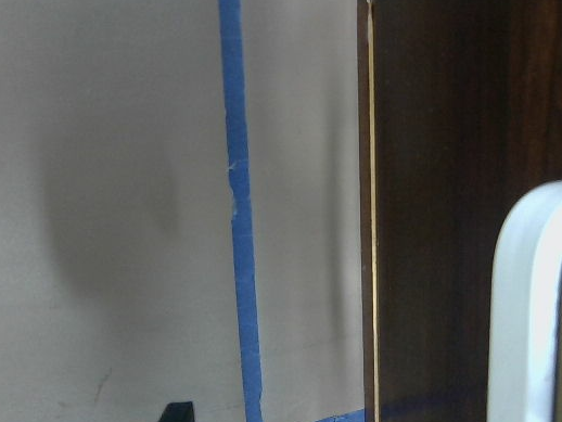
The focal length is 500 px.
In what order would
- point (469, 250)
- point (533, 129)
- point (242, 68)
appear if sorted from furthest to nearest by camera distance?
point (242, 68), point (469, 250), point (533, 129)

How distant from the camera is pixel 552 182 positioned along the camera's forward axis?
0.15m

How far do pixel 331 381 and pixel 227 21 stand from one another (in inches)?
7.51

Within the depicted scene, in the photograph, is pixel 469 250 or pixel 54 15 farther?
pixel 54 15

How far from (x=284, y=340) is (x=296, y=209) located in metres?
0.07

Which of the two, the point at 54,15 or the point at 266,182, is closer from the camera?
the point at 54,15

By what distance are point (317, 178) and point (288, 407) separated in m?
0.12

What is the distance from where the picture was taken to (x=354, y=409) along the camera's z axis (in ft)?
0.91

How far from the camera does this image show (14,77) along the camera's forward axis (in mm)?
209

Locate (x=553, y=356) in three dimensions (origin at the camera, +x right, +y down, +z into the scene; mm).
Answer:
(71, 38, 127)

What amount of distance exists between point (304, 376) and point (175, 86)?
0.526 feet

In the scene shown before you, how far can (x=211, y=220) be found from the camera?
9.47 inches

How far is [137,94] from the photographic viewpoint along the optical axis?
0.735 feet

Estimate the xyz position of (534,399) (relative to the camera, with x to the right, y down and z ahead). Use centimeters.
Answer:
(6.4, 4.8, 12.3)

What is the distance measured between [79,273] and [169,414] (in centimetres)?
11.0

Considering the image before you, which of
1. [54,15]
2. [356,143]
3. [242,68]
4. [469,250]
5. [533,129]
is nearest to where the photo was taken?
[533,129]

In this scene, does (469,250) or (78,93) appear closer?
(469,250)

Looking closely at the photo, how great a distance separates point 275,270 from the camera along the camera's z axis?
0.25m

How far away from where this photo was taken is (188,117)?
232 millimetres

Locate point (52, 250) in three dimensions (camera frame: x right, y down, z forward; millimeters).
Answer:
(-97, 17, 219)

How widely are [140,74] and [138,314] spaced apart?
0.11 metres

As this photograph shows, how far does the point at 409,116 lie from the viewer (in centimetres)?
21.7

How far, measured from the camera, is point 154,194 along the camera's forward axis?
9.09 inches
